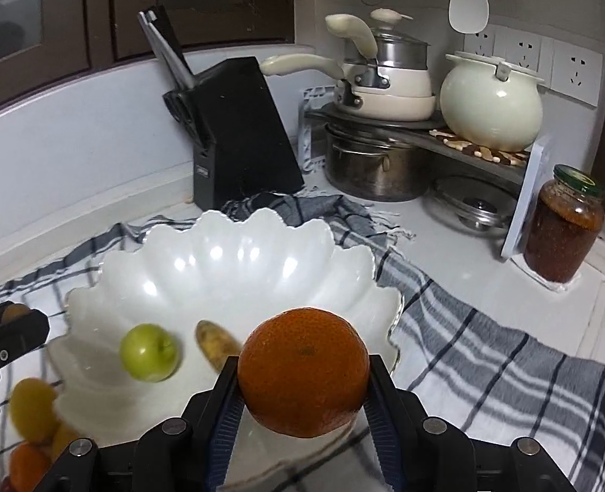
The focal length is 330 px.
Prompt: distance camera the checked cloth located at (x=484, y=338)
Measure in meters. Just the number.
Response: 0.267

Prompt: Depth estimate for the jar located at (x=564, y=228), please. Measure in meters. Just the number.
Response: 0.314

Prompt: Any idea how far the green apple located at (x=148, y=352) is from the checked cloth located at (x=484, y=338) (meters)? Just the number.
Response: 0.295

